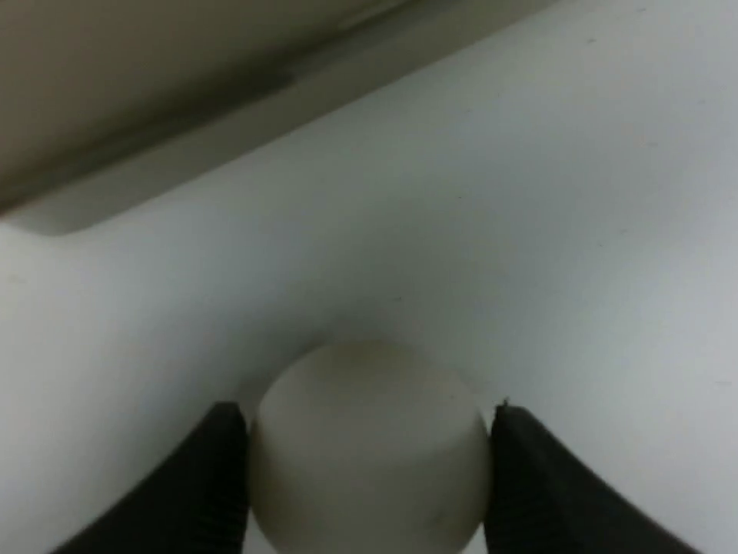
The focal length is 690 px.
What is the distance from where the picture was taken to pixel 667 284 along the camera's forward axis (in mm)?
163

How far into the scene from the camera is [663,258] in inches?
6.49

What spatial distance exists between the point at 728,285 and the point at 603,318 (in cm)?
3.4

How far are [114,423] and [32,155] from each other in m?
0.09

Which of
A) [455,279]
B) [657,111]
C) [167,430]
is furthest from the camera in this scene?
[657,111]

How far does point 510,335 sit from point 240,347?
5.8 centimetres

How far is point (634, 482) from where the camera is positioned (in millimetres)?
147

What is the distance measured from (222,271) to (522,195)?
7.1 centimetres

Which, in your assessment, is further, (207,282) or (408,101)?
(408,101)

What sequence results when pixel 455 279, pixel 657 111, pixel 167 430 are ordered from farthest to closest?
pixel 657 111
pixel 455 279
pixel 167 430

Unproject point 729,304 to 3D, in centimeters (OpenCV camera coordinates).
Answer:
(8.4, 0.6, 16.4)

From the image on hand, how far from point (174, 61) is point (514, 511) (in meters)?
0.08

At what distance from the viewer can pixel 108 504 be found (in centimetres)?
12.6

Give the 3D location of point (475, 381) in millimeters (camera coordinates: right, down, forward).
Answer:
(22, 22, 147)

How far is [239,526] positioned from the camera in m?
0.11

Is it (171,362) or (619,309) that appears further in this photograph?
(619,309)

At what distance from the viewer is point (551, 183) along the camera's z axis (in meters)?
0.17

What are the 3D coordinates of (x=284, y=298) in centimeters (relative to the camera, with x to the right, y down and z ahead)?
(-1.8, 0.4, 14.4)

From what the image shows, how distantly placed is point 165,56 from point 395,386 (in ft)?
0.23

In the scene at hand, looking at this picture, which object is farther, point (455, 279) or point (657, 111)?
point (657, 111)

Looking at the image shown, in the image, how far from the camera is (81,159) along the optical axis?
5.3cm

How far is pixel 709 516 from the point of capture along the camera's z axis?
5.81 inches

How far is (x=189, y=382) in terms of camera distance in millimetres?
135
